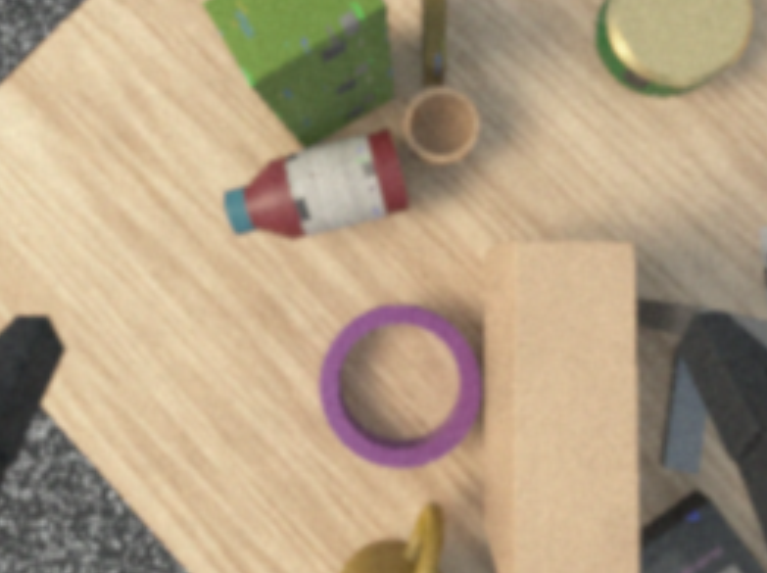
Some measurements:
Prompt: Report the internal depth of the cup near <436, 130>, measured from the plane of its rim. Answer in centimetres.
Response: about 2.8 cm

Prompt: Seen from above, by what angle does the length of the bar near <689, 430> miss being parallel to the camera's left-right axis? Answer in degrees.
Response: about 81°

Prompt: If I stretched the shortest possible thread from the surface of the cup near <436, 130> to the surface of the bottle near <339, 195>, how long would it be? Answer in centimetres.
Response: about 0.8 cm

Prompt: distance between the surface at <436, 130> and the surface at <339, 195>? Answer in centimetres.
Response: about 8.7 cm

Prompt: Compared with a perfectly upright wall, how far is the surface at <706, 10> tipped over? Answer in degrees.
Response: about 90°

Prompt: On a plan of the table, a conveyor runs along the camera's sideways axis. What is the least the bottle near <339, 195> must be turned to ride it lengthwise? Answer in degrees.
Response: about 14°

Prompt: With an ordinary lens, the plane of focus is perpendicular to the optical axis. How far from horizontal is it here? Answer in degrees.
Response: about 3°

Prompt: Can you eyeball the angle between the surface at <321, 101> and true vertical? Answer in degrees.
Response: about 0°

